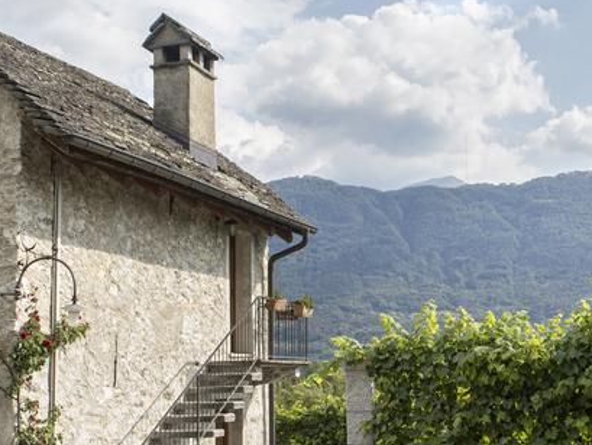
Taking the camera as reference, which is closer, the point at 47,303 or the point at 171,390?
the point at 47,303

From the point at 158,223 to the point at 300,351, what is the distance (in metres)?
4.41

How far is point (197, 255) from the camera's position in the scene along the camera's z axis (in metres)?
16.3

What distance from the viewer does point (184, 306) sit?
1579 cm

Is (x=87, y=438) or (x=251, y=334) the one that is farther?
(x=251, y=334)

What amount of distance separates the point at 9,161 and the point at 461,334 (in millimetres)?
5608

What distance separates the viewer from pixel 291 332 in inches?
732

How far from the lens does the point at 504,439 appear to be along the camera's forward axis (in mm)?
9725

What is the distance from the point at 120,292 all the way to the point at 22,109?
9.79 ft

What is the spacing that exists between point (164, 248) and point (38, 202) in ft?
9.96

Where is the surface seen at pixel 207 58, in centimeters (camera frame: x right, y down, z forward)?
(-157, -294, 1904)

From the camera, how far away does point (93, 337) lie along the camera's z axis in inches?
530

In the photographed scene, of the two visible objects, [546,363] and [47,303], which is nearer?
[546,363]

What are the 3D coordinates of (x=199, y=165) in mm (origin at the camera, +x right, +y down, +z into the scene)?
(-1538, -910, 17050)

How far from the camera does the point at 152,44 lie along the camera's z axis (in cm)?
1861

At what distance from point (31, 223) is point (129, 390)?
3.00 meters

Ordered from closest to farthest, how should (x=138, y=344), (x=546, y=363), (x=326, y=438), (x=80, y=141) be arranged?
(x=546, y=363) → (x=80, y=141) → (x=138, y=344) → (x=326, y=438)

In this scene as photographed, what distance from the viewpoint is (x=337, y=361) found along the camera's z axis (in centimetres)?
1050

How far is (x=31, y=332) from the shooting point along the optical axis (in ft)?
39.2

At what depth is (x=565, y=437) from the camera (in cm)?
957

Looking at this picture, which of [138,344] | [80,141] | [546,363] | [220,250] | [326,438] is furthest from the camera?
[326,438]

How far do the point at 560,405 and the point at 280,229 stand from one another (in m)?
9.49

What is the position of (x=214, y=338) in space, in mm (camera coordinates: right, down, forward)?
(-1258, 1819, 16838)
